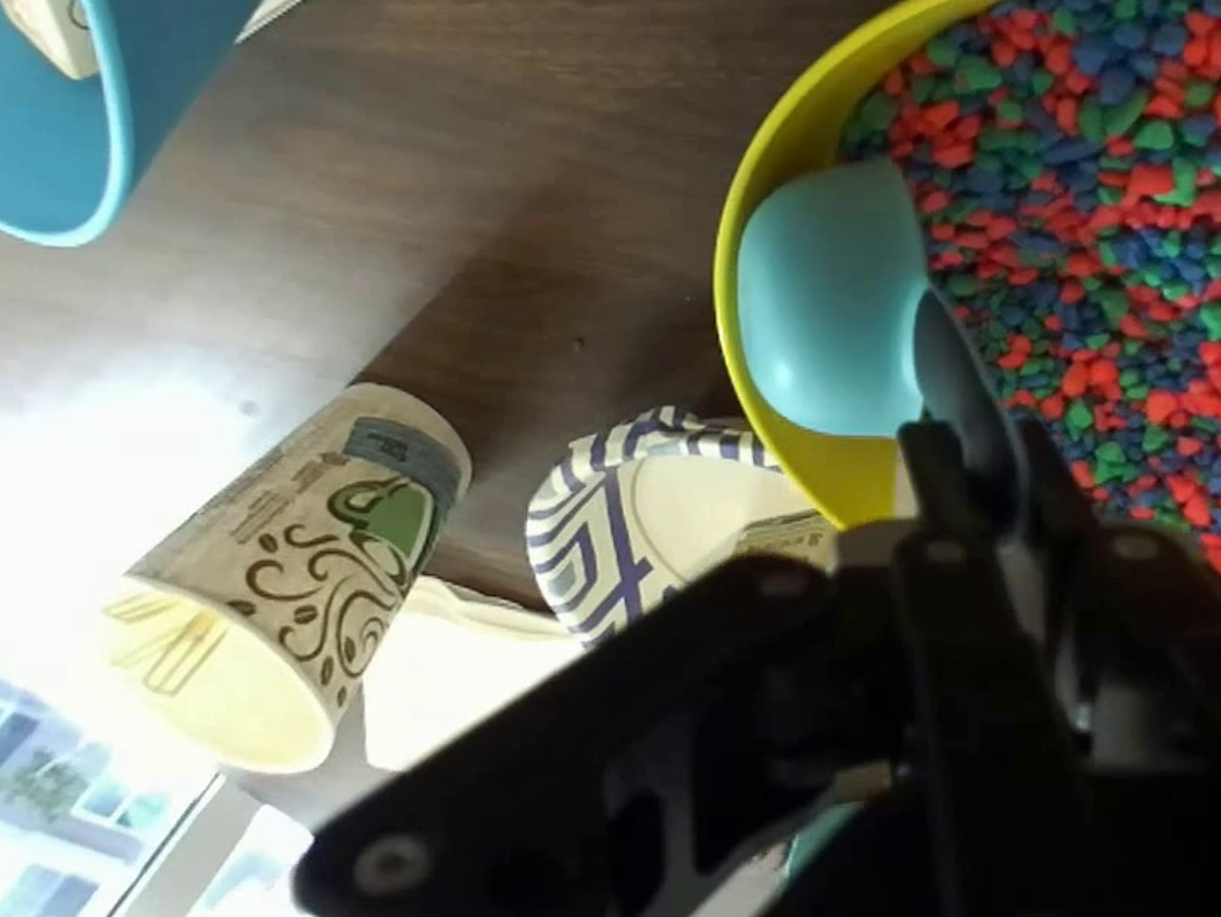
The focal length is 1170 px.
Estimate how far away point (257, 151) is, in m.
0.405
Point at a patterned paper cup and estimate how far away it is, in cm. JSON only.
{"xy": [252, 609], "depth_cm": 35.4}
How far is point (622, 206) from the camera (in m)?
0.368
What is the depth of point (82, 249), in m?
0.471
